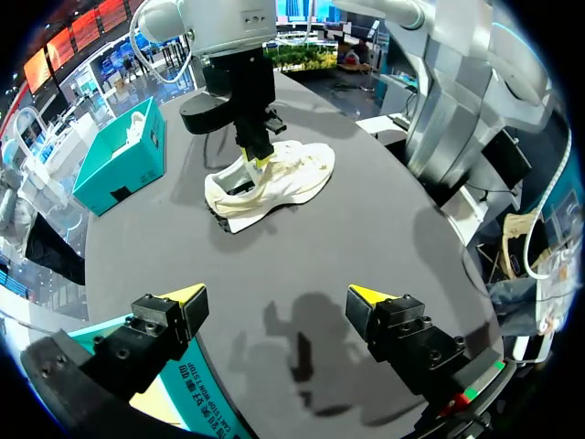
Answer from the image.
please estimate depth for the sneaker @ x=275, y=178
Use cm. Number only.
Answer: 32.9
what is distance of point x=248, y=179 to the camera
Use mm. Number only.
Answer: 382
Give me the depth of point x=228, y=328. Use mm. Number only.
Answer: 285
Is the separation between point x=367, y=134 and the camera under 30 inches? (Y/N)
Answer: Y.
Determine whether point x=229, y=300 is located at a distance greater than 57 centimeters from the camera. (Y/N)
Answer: N.
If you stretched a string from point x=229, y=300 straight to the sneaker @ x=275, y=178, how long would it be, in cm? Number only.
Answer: 22.9
